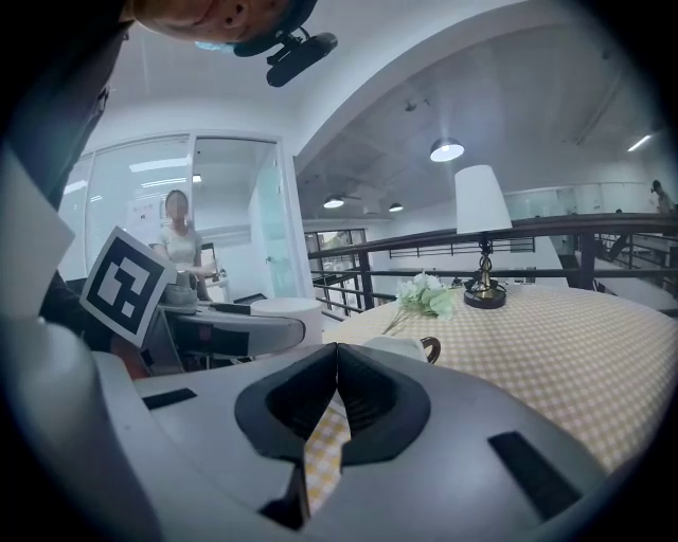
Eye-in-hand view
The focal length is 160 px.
> Tell me the distance from the camera to the flower sprig @ [427, 297]. Give it in m. Leave out the unit.
0.364
> what's the gap in depth from point [395, 342] to point [332, 313]
Give it in m. Leave out the unit.
1.649
> hey which is further back, point [296, 152] or the table lamp @ [483, 228]
point [296, 152]
> What is the depth value of point [443, 173] (m)? Leave out the unit.
3.684
